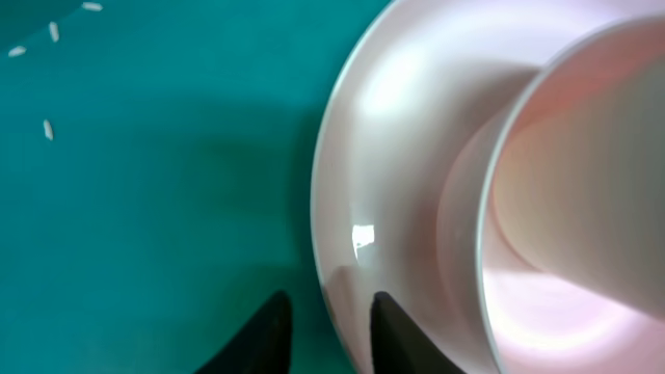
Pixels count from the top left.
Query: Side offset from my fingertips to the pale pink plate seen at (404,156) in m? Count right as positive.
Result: 0.027
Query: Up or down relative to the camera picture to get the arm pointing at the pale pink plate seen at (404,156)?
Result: up
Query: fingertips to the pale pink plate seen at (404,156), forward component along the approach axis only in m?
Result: 0.044
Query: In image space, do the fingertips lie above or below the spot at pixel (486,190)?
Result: below
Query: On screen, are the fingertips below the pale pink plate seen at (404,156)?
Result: yes
